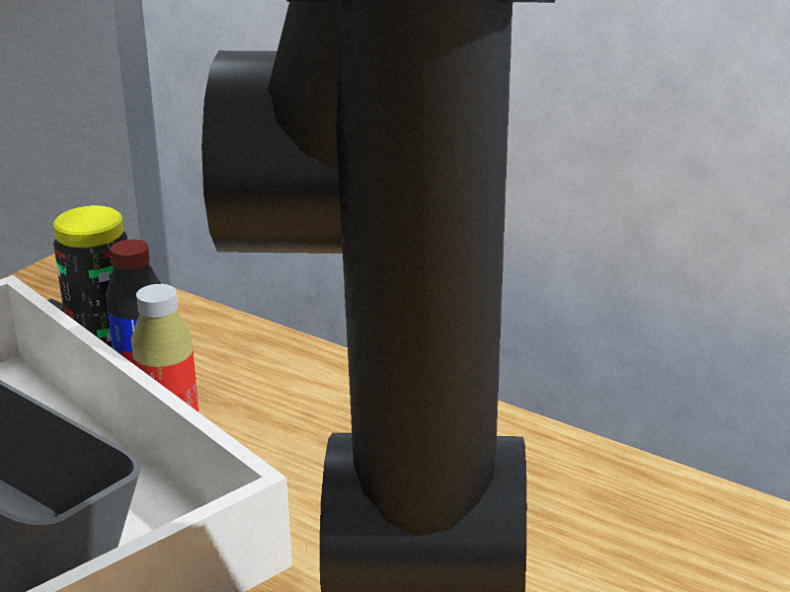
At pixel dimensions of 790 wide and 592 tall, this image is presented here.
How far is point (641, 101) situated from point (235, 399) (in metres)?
0.42

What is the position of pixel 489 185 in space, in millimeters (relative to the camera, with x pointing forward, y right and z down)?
(573, 42, -49)

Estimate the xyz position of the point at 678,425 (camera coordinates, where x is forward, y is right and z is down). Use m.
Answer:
(1.181, 0.260, 0.119)

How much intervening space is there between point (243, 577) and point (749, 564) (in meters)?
0.35

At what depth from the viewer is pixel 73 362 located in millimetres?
1055

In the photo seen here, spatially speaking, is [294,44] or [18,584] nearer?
[294,44]

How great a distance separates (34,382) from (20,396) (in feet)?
0.66

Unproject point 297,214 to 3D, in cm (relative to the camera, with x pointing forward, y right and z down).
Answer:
(61.2, -4.6, -3.9)

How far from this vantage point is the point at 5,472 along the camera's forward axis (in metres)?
0.93

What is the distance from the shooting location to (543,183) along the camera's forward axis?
45.71 inches

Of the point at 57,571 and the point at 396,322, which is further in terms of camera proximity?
the point at 57,571

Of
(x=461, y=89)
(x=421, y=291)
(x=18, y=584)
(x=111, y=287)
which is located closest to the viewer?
(x=461, y=89)

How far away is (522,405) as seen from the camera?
1.28 m

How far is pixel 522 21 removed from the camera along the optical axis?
1107 millimetres

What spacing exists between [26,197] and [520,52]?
2665 millimetres

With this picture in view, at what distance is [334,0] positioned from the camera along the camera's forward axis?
1.738ft

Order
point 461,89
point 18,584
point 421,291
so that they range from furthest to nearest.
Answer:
1. point 18,584
2. point 421,291
3. point 461,89

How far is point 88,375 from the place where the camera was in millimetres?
1039

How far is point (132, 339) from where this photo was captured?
3.256 ft

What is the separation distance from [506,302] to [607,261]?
12.5cm

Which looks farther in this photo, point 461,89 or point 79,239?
point 79,239

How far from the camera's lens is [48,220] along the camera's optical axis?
340.4 centimetres

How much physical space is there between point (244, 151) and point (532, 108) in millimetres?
578
